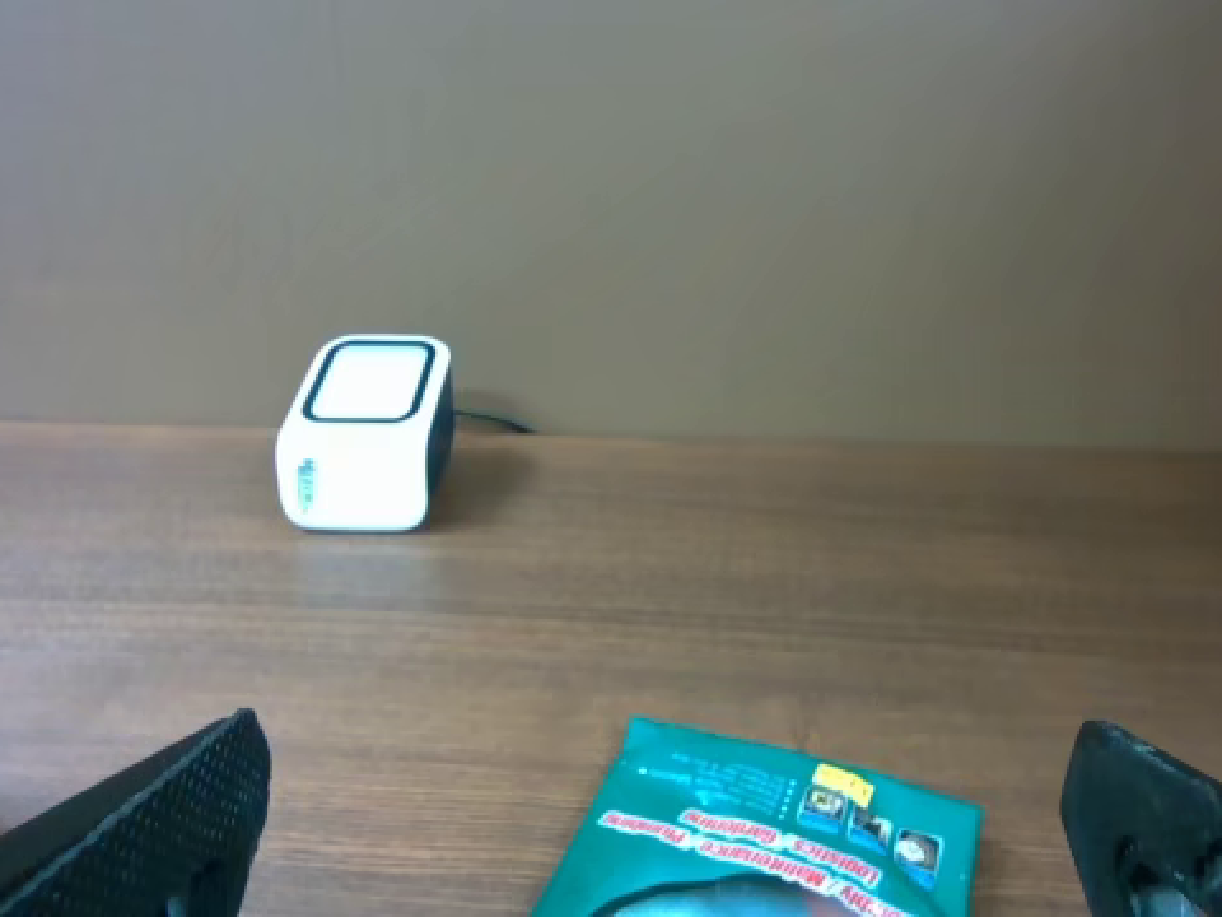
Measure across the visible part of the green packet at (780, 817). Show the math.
Actual size ≈ 14.1 cm
Edge pixels: (586, 817), (981, 817)
Size in the image = 981 - 586 = 395 px
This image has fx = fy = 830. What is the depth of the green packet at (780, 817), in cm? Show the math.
Depth = focal length * actual size / size in the image = 830 * 14.1 / 395 = 29.6 cm
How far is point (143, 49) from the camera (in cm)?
54.0
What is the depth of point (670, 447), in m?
0.63
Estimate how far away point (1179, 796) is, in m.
0.07
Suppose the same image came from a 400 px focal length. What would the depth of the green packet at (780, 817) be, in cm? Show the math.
Depth = focal length * actual size / size in the image = 400 * 14.1 / 395 = 14.3 cm
